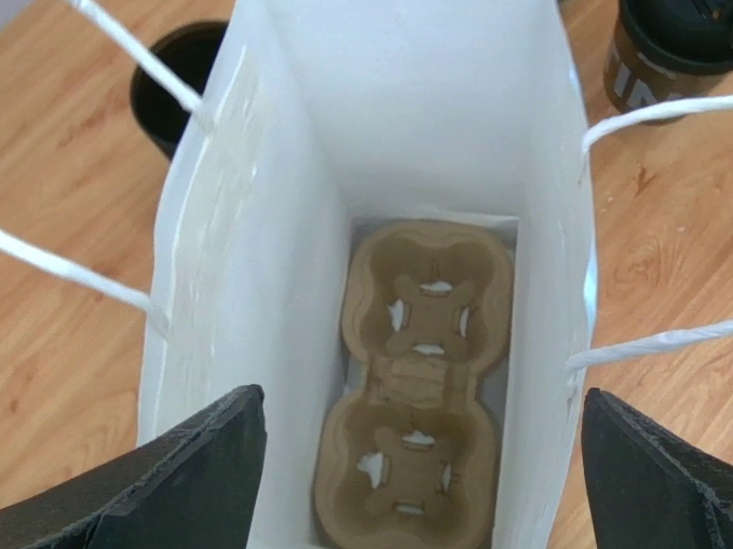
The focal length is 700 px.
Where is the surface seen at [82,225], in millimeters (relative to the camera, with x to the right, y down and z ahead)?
(-215, -36, 557)

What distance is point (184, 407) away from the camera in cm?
24.5

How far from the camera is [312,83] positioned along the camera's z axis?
13.13 inches

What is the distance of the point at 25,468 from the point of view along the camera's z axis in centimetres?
49.7

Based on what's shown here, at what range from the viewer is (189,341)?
251 millimetres

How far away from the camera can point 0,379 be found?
524 mm

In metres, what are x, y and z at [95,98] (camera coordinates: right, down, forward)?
(-0.217, -0.141, 0.596)

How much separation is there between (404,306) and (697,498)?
408 mm

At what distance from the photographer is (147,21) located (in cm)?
61.4

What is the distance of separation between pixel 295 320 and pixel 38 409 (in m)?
0.25

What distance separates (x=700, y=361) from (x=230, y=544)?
0.41 metres

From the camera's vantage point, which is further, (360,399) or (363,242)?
(363,242)

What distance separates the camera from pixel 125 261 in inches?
21.28

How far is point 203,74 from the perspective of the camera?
18.62 inches

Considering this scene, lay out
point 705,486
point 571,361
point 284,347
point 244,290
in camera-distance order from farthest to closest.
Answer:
point 284,347, point 244,290, point 571,361, point 705,486

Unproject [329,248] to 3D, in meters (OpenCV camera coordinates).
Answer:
(-0.021, -0.015, 0.428)

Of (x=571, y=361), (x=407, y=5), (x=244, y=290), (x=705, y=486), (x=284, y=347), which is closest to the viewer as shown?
(x=705, y=486)

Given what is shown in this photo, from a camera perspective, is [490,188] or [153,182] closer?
[490,188]

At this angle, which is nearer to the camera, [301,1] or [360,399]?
[301,1]

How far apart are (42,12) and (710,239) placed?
57.5cm

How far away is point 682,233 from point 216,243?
345mm

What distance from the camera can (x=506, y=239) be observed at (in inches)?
18.41

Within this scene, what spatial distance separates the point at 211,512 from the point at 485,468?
0.33m
